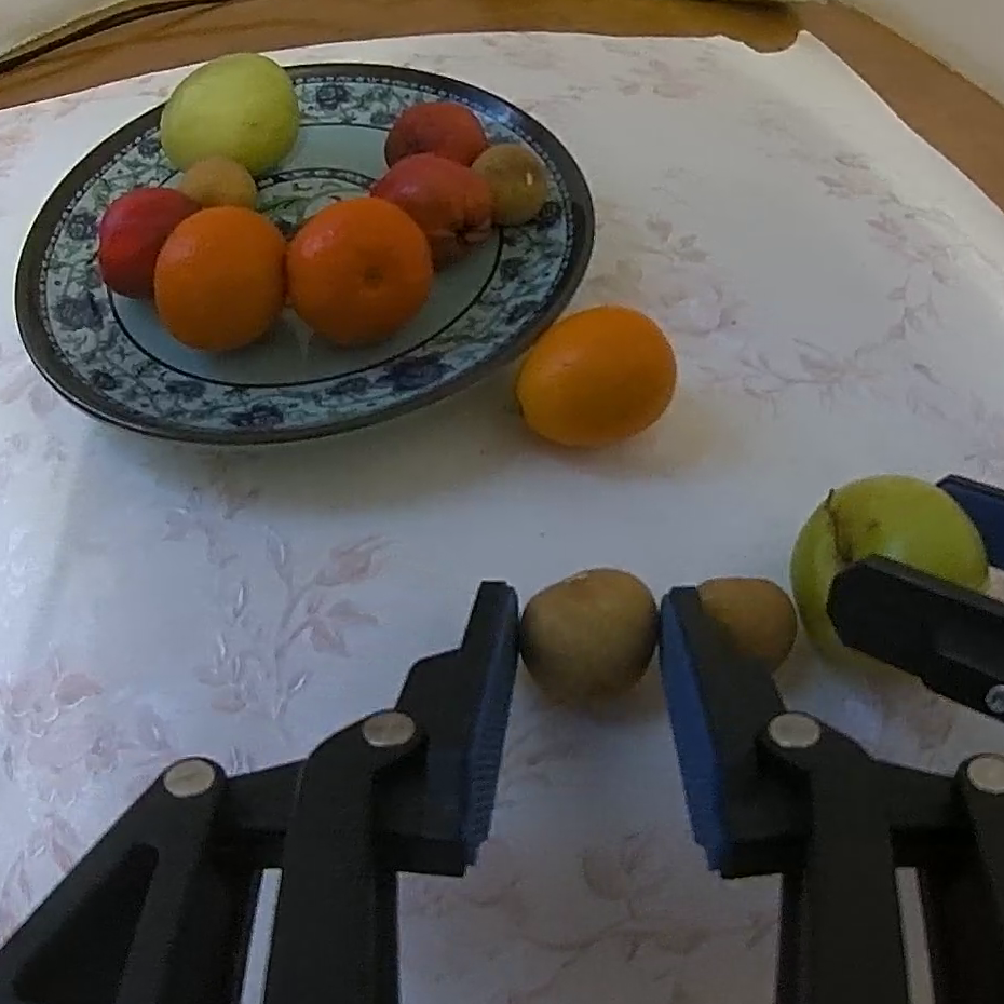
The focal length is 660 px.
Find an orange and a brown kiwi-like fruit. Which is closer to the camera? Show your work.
Orange: pixel (599, 376), depth ≈ 14.3 cm
Brown kiwi-like fruit: pixel (587, 634), depth ≈ 11.1 cm
Depths: 11.1 < 14.3
Answer: brown kiwi-like fruit
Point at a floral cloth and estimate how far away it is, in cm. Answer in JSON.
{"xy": [59, 552], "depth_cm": 11.4}
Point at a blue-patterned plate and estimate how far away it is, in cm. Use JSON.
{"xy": [102, 347], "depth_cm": 13.6}
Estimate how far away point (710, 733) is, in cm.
8.0
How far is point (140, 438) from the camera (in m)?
0.135
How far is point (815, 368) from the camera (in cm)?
19.6
